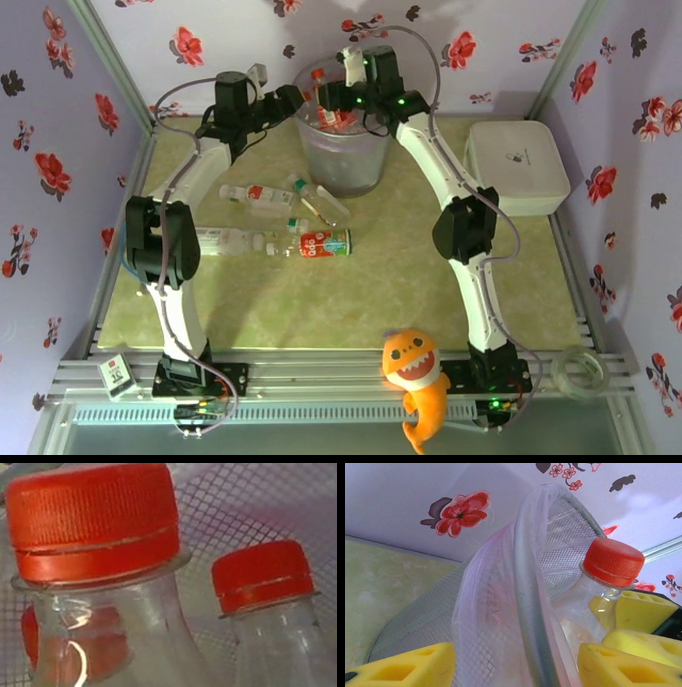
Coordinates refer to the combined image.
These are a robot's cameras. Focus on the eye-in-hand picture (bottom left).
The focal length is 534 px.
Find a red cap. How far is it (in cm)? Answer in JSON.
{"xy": [94, 526], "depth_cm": 8.0}
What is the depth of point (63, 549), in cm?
8.1
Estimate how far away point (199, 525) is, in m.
0.160
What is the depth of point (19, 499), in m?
0.085
